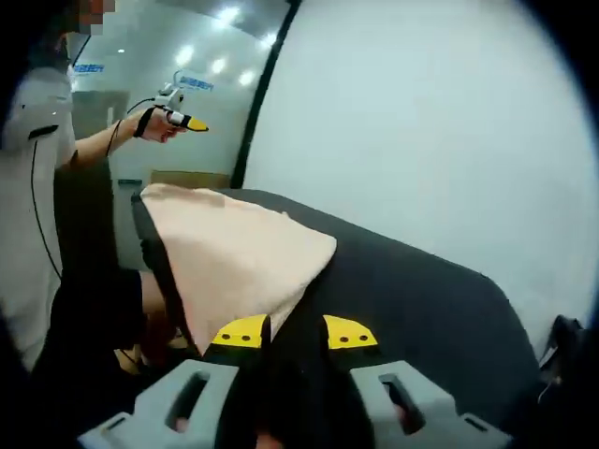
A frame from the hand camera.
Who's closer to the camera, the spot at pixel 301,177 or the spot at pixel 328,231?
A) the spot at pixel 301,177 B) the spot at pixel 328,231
B) the spot at pixel 328,231
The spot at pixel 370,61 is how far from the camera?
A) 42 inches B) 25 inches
B) 25 inches
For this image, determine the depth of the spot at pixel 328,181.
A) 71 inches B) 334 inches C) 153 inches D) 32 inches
D) 32 inches
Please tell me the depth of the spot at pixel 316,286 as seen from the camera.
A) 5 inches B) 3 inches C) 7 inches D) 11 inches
D) 11 inches
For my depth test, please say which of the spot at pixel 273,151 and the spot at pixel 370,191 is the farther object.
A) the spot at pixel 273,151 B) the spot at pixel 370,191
A) the spot at pixel 273,151
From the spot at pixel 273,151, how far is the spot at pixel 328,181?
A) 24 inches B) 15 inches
B) 15 inches
